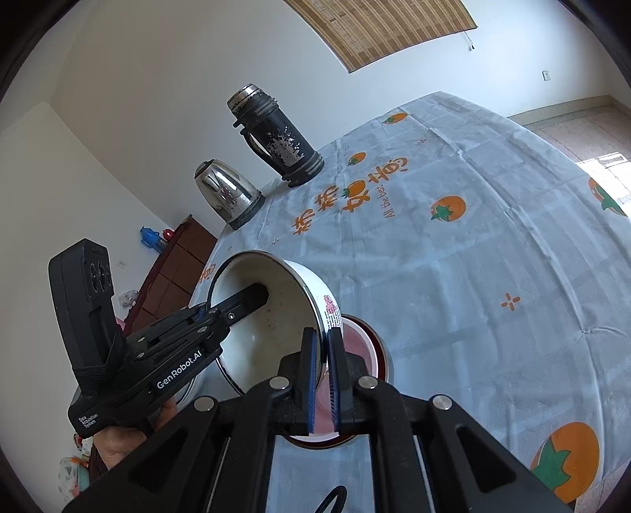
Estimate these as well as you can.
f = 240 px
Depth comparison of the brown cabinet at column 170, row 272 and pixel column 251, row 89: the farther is the brown cabinet at column 170, row 272.
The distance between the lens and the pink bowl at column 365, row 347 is 18.5 cm.
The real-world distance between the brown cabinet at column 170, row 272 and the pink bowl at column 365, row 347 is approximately 236.5 cm.
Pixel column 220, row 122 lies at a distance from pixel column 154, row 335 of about 210.7 cm.
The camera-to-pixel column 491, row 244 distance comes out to 22.8 cm.
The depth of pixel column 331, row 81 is 137.4 cm.
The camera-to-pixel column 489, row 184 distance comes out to 27.2 cm.
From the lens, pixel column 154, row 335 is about 15.5 cm away.
